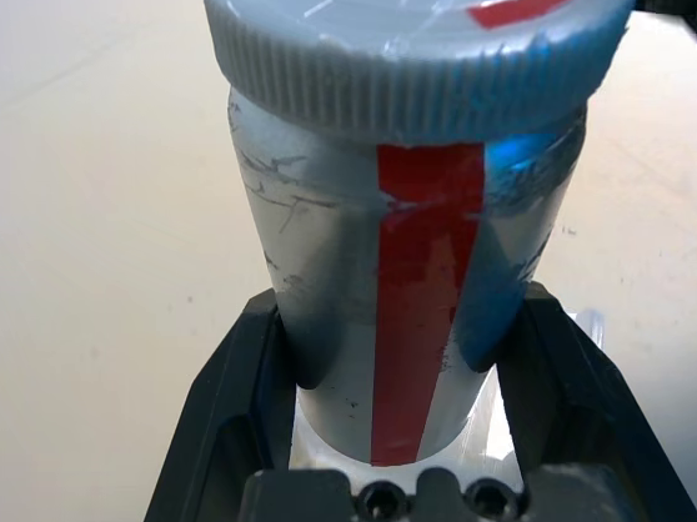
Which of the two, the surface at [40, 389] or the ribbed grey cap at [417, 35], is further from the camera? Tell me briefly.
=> The surface at [40, 389].
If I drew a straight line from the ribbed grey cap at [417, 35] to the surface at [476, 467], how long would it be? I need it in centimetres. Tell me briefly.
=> Looks like 17.7 cm.
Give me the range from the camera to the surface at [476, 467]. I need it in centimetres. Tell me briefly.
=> That's 19.0 cm.
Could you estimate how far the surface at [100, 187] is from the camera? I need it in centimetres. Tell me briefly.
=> Close to 31.2 cm.
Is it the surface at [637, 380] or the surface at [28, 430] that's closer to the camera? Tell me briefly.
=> Pretty sure it's the surface at [28, 430].
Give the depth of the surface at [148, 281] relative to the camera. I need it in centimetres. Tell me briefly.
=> That's 25.7 cm.
